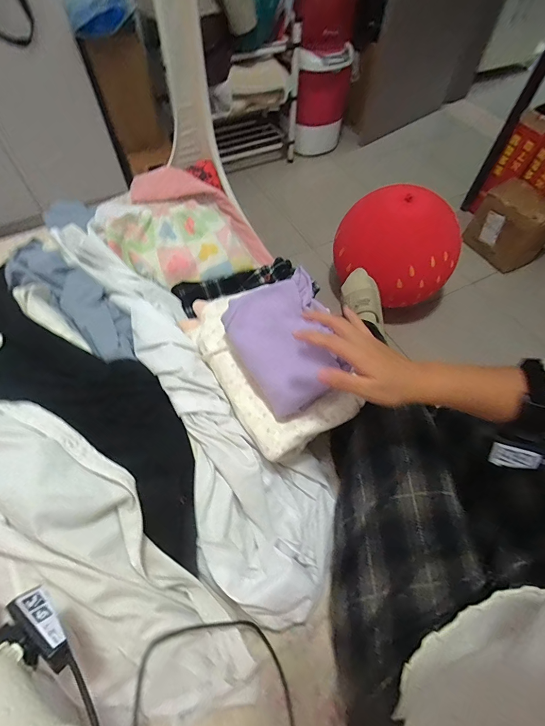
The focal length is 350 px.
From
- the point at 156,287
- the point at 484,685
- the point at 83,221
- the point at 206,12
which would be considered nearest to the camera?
the point at 484,685

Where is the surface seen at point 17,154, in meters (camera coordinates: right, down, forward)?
(-1.021, -0.835, 1.404)

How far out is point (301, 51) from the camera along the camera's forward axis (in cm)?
166.1

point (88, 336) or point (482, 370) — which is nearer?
point (482, 370)

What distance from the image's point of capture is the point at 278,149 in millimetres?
2048

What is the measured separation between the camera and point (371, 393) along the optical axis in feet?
1.210

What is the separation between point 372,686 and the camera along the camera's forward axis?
0.369 meters

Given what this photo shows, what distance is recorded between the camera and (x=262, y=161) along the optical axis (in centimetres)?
204.0

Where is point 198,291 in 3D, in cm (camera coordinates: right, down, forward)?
(-15.1, -14.4, 70.9)

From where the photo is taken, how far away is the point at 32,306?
524mm

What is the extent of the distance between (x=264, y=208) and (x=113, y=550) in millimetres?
1906

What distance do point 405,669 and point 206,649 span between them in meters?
0.239

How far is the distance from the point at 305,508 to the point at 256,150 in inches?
80.87

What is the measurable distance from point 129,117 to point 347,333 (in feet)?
5.404

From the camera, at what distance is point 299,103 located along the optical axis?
6.229 feet

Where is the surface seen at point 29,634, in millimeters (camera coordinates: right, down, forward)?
(-207, 231, 299)

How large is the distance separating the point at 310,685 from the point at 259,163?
223.7 centimetres

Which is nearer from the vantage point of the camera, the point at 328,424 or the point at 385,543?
the point at 385,543

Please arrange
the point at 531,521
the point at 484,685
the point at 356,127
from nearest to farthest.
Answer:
the point at 484,685 < the point at 531,521 < the point at 356,127

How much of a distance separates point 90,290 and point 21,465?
0.302 meters

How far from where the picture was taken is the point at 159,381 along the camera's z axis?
0.563 m

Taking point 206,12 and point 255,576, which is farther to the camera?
point 206,12

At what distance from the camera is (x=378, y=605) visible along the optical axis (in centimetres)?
39.6
